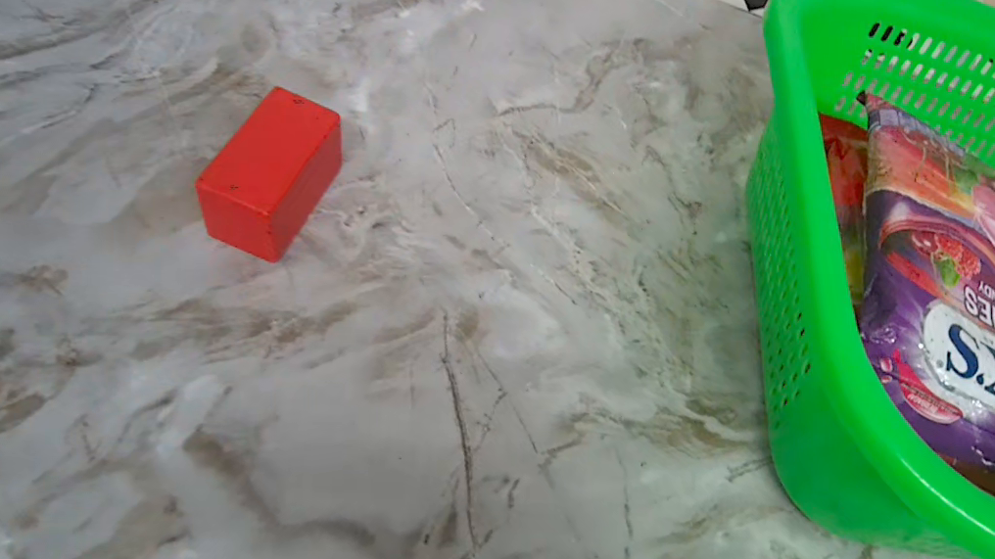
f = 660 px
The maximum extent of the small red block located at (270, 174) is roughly 6.1cm.
